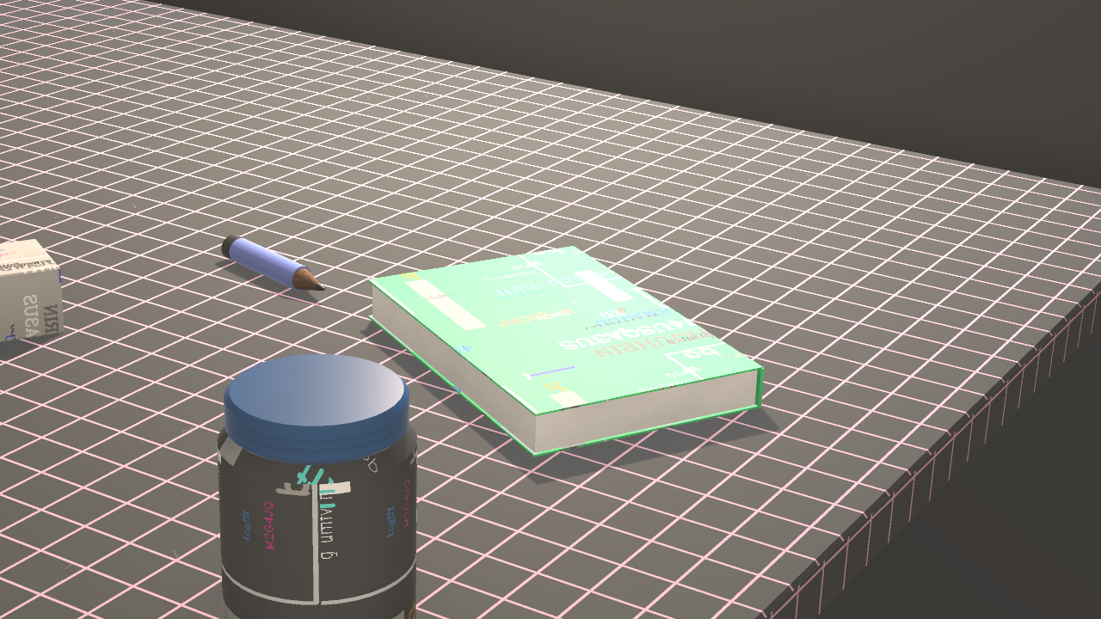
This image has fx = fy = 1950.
**how far away is the jar seen at (x=317, y=492) from the book seen at (x=562, y=349)
Answer in mm. Just the number.**
289

**Which of the book seen at (x=562, y=349) and the jar seen at (x=317, y=492) is at the greater distance from the camera?**
book

**Of pixel (x=625, y=401) and the marker seen at (x=269, y=264), which one is farther from the camera?**
marker seen at (x=269, y=264)

